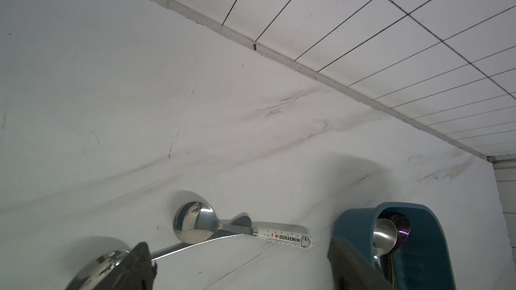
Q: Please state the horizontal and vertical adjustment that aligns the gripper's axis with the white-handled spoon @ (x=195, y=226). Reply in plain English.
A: The alignment correction needed for the white-handled spoon @ (x=195, y=226) in the gripper's own frame is 1.6 in left and 3.9 in down.
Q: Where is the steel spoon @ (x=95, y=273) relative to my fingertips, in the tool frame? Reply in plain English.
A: Measured from the fingertips in the tool frame, the steel spoon @ (x=95, y=273) lies 4.4 in left, 3.5 in down and 1.7 in forward.
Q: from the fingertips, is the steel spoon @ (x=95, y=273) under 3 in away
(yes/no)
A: no
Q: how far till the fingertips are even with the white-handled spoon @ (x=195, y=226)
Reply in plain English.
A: Only counting the approach direction, the white-handled spoon @ (x=195, y=226) is forward of the fingertip plane by 3.7 in.
